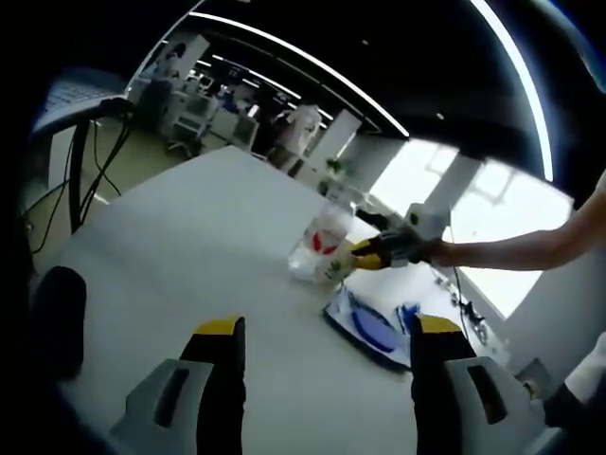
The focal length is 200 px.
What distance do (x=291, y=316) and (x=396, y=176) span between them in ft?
14.557

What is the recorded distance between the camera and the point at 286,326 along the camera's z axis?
0.233 metres

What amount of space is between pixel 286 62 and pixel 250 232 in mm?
5261

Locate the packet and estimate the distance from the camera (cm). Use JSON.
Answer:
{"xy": [375, 327], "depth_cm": 32.0}

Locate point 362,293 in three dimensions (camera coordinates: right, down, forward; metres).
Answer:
(0.091, 0.137, 0.437)

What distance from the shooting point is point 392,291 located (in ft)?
1.841

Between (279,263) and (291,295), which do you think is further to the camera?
(279,263)

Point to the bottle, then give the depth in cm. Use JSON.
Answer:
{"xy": [323, 242], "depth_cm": 30.9}

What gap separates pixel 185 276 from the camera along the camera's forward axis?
0.192 meters

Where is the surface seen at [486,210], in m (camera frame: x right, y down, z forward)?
(2.331, -0.312, 2.143)

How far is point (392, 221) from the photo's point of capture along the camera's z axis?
2924 mm

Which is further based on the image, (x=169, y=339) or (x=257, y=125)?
(x=257, y=125)

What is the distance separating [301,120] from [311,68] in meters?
2.899

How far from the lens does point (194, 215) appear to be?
29.4 cm

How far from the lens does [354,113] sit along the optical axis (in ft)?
16.605

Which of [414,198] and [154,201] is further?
[414,198]

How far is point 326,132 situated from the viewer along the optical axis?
5206 millimetres

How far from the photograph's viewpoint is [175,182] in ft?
1.079

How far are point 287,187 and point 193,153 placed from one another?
2.480m
